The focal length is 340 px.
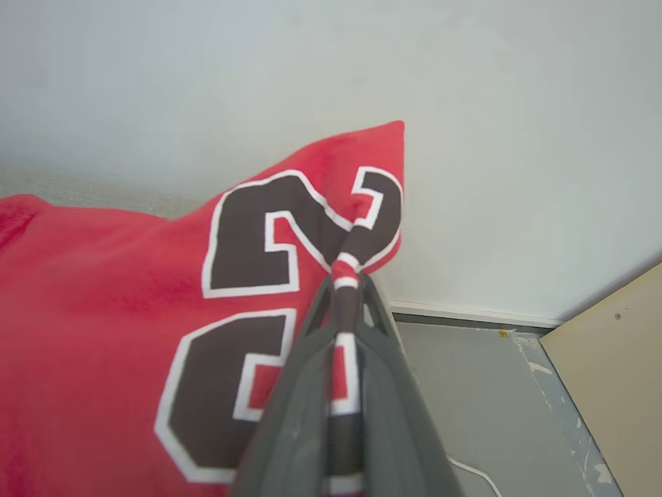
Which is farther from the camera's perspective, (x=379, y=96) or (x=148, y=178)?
(x=148, y=178)

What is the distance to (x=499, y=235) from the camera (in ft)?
1.641

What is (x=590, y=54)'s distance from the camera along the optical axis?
13.37 inches

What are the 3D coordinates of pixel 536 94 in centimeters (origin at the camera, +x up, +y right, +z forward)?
(17.0, 22.6, 36.3)

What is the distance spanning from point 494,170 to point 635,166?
8.40 inches

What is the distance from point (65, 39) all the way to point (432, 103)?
1.082 feet

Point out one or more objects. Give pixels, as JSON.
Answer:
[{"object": "garment", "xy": [54, 310]}, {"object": "thin white cable", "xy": [475, 471]}, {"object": "grey floor", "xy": [469, 387]}]

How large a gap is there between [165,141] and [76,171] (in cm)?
10.1

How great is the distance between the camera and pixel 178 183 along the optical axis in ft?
1.281

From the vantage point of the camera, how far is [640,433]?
1.563ft

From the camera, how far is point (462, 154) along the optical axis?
0.401 meters

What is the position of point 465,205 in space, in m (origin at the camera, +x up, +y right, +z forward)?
(0.060, 0.185, 0.454)

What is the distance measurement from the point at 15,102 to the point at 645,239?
0.866 metres

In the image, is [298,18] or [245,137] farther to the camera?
[245,137]

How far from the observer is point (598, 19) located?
0.318m

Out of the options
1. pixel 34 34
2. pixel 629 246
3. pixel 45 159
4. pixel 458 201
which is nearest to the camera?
pixel 34 34

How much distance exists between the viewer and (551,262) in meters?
0.562

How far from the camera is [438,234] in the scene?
1.590ft
